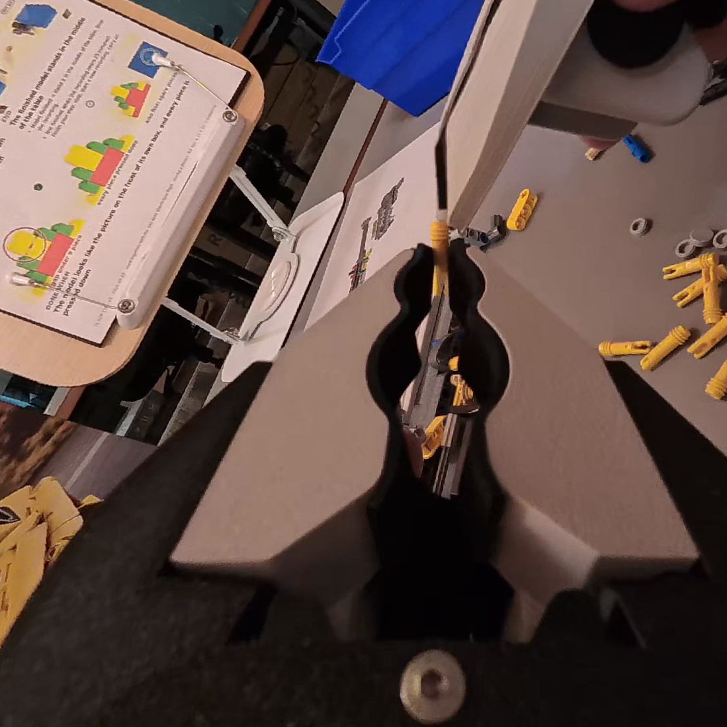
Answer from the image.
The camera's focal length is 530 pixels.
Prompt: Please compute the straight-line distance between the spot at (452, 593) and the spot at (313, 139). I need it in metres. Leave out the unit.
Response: 4.052

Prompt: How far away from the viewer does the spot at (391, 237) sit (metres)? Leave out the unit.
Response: 0.415

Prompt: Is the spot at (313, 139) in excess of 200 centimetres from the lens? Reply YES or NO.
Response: YES

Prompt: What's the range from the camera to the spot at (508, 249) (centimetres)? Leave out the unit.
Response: 28.3

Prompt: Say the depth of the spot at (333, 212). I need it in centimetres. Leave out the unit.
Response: 56.7

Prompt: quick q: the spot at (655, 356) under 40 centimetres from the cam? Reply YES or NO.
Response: YES

